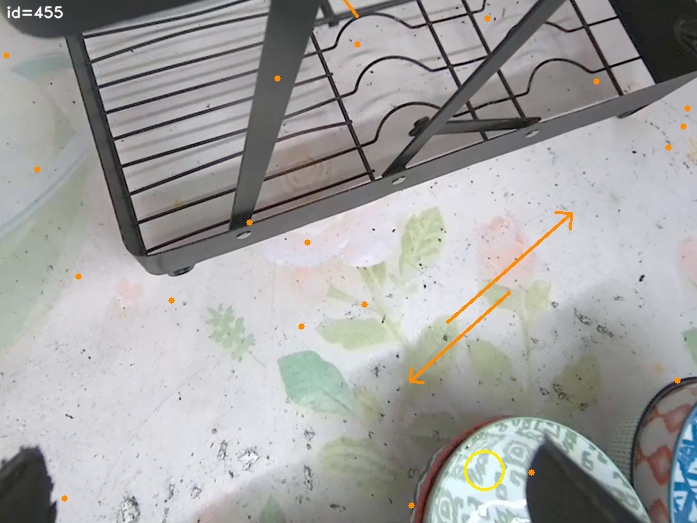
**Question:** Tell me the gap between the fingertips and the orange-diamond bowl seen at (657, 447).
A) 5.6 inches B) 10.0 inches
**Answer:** B) 10.0 inches

